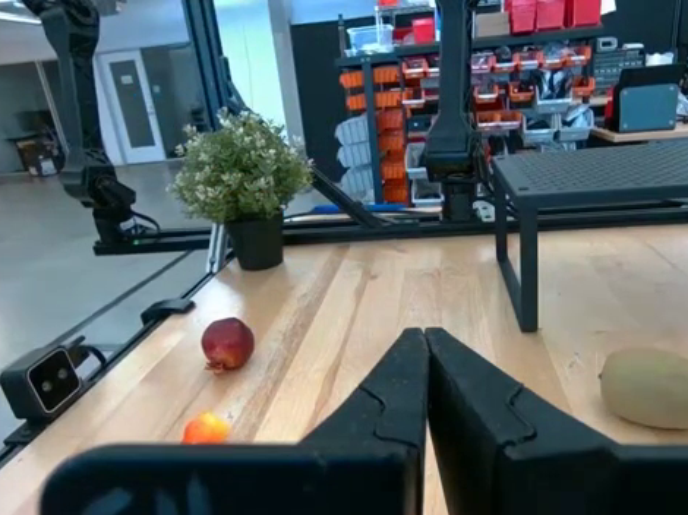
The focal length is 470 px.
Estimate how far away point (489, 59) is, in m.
2.225
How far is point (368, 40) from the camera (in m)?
2.797
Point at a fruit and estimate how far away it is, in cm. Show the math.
Pixel: (660, 392)
Edge pixels: (653, 426), (667, 353)
Apparent size = sqrt((667 - 653)^2 + (426 - 353)^2) = 74 px
Physical size: about 5.0 cm
Distance = focal length * physical size / apparent size = 470 * 5.0 / 74 = 31.8 cm
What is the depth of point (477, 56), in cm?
223.4
